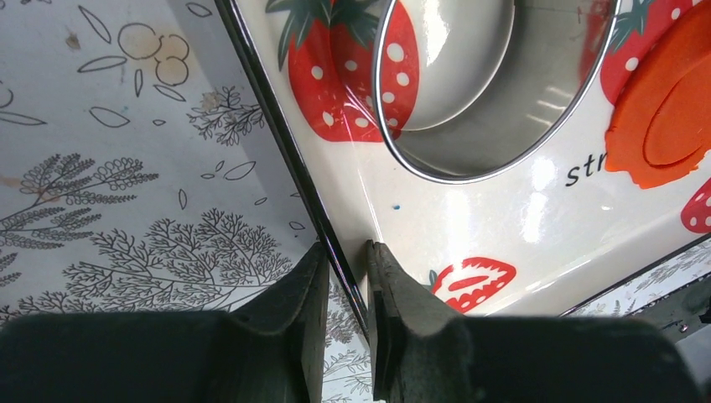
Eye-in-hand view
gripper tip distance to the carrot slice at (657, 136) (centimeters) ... 16.9
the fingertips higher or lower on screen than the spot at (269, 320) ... higher
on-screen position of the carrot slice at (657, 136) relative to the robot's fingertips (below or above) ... above
